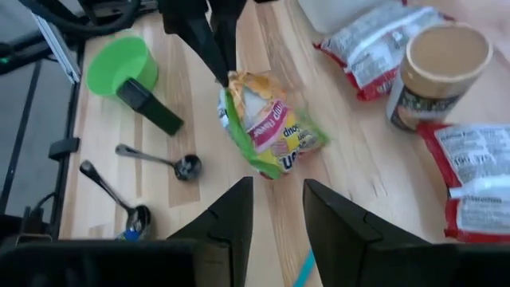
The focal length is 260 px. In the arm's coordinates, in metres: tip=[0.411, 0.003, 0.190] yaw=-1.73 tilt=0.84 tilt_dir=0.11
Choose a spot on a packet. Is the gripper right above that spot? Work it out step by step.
Packet: pixel (468, 147)
Where the gripper would land: (317, 238)
Error right in the image ≈ 0.140 m
Error up in the image ≈ 0.065 m
Image right, in the arm's axes = (cos(yaw), sin(yaw)) = (cos(-1.73), sin(-1.73)) = (-0.159, -0.987)
Image up, in the arm's axes = (-sin(yaw), cos(yaw)) = (0.987, -0.159)
Move = error right * image right + error up * image up = 0.140 * (-0.159, -0.987) + 0.065 * (0.987, -0.159) = (0.042, -0.149) m
Target = tip + move = (0.411, 0.003) + (0.042, -0.149) = (0.453, -0.146) m
Length of the move = sqrt(0.042^2 + (-0.149)^2) = 0.155 m
Lined up (within 0.02 m)? 0.155 >= 0.02, so no
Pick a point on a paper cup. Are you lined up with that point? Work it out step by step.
Paper cup: pixel (449, 52)
Where the gripper would land: (317, 238)
Error right in the image ≈ 0.125 m
Error up in the image ≈ 0.125 m
Image right, in the arm's axes = (cos(yaw), sin(yaw)) = (cos(-1.73), sin(-1.73)) = (-0.159, -0.987)
Image up, in the arm's axes = (-sin(yaw), cos(yaw)) = (0.987, -0.159)
Move = error right * image right + error up * image up = 0.125 * (-0.159, -0.987) + 0.125 * (0.987, -0.159) = (0.103, -0.143) m
Target = tip + move = (0.411, 0.003) + (0.103, -0.143) = (0.514, -0.140) m
Length of the move = sqrt(0.103^2 + (-0.143)^2) = 0.176 m
Lined up (within 0.02 m)? 0.176 >= 0.02, so no
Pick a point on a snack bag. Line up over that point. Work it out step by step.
Snack bag: pixel (275, 134)
Where the gripper would land: (317, 238)
Error right in the image ≈ -0.020 m
Error up in the image ≈ 0.074 m
Image right, in the arm's axes = (cos(yaw), sin(yaw)) = (cos(-1.73), sin(-1.73)) = (-0.159, -0.987)
Image up, in the arm's axes = (-sin(yaw), cos(yaw)) = (0.987, -0.159)
Move = error right * image right + error up * image up = -0.020 * (-0.159, -0.987) + 0.074 * (0.987, -0.159) = (0.076, 0.008) m
Target = tip + move = (0.411, 0.003) + (0.076, 0.008) = (0.487, 0.011) m
Length of the move = sqrt(0.076^2 + 0.008^2) = 0.076 m
Lined up to begin with (within 0.02 m)? 0.076 >= 0.02, so no
